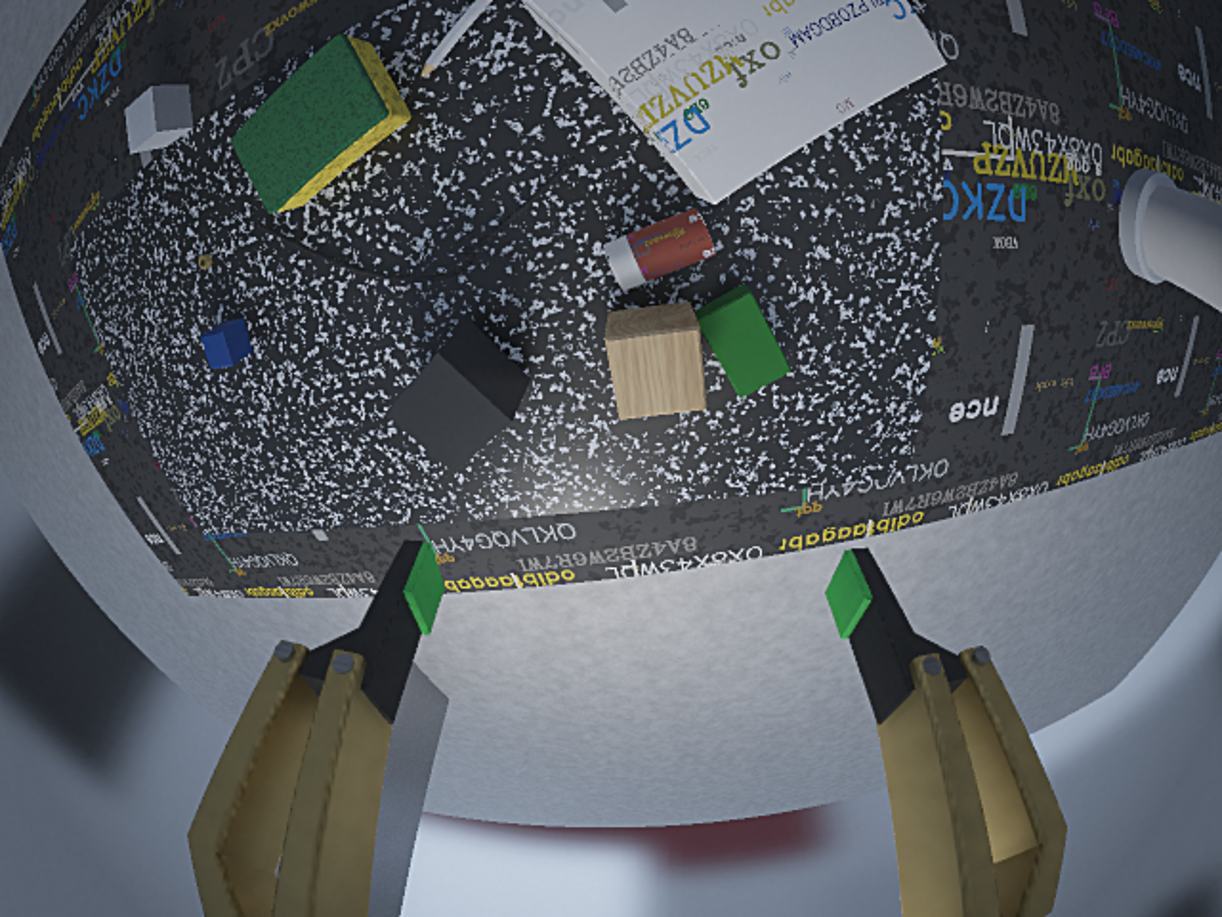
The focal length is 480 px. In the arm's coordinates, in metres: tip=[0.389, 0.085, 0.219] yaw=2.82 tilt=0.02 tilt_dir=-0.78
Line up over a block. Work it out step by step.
Block: at (655, 360)
Spot straight below the gripper: (637, 357)
Gap right in the image ≈ 0.009 m
Gap up in the image ≈ 0.000 m
Image right, in the arm's axes = (cos(yaw), sin(yaw)) = (cos(2.82), sin(2.82)) = (-0.949, 0.316)
Image up, in the arm's axes = (-sin(yaw), cos(yaw)) = (-0.316, -0.949)
Move = gap right × image right + gap up × image up = 0.009 × (-0.949, 0.316) + 0.000 × (-0.316, -0.949) = (-0.009, 0.003) m
Target = tip + move = (0.389, 0.085) + (-0.009, 0.003) = (0.380, 0.088) m
Length of the move = √((-0.009)² + 0.003²) = 0.009 m
Lined up already (within 0.02 m)? 0.009 < 0.02, so yes
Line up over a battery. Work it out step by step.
Battery: at (659, 249)
Spot straight below the gripper: (637, 357)
Gap right in the image ≈ 0.009 m
Gap up in the image ≈ 0.049 m
Image right, in the arm's axes = (cos(yaw), sin(yaw)) = (cos(2.82), sin(2.82)) = (-0.949, 0.316)
Image up, in the arm's axes = (-sin(yaw), cos(yaw)) = (-0.316, -0.949)
Move = gap right × image right + gap up × image up = 0.009 × (-0.949, 0.316) + 0.049 × (-0.316, -0.949) = (-0.024, -0.044) m
Target = tip + move = (0.389, 0.085) + (-0.024, -0.044) = (0.365, 0.041) m
Length of the move = √((-0.024)² + (-0.044)²) = 0.050 m
Lined up already (within 0.02 m)? 0.050 ≥ 0.02, so no
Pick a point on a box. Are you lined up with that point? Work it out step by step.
Box: at (739, 71)
Spot straight below the gripper: (637, 357)
Gap right in the image ≈ 0.034 m
Gap up in the image ≈ 0.132 m
Image right, in the arm's axes = (cos(yaw), sin(yaw)) = (cos(2.82), sin(2.82)) = (-0.949, 0.316)
Image up, in the arm's axes = (-sin(yaw), cos(yaw)) = (-0.316, -0.949)
Move = gap right × image right + gap up × image up = 0.034 × (-0.949, 0.316) + 0.132 × (-0.316, -0.949) = (-0.074, -0.115) m
Target = tip + move = (0.389, 0.085) + (-0.074, -0.115) = (0.315, -0.030) m
Length of the move = √((-0.074)² + (-0.115)²) = 0.137 m
Lined up (within 0.02 m)? 0.137 ≥ 0.02, so no
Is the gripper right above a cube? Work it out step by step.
Cube: at (226, 342)
Spot straight below the gripper: (637, 357)
Gap right in the image ≈ -0.269 m
Gap up in the image ≈ 0.010 m
Image right, in the arm's axes = (cos(yaw), sin(yaw)) = (cos(2.82), sin(2.82)) = (-0.949, 0.316)
Image up, in the arm's axes = (-sin(yaw), cos(yaw)) = (-0.316, -0.949)
Move = gap right × image right + gap up × image up = -0.269 × (-0.949, 0.316) + 0.010 × (-0.316, -0.949) = (0.252, -0.094) m
Target = tip + move = (0.389, 0.085) + (0.252, -0.094) = (0.641, -0.009) m
Length of the move = √(0.252² + (-0.094)²) = 0.269 m
Lined up (within 0.02 m)? 0.269 ≥ 0.02, so no
